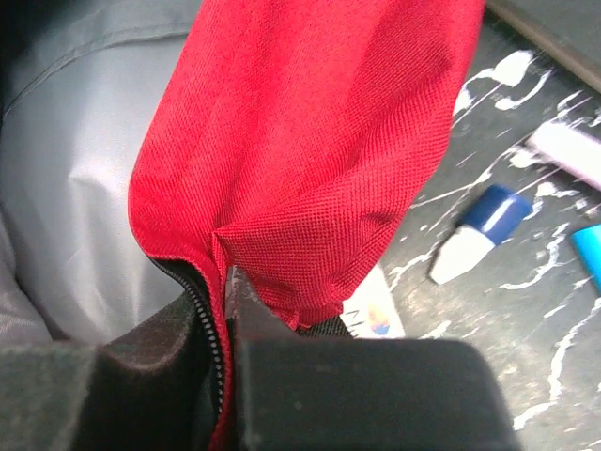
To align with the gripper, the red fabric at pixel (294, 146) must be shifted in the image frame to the left.
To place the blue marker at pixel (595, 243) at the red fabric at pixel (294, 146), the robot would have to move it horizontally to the left in the image.
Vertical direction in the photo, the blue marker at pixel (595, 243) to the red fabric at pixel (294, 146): up.
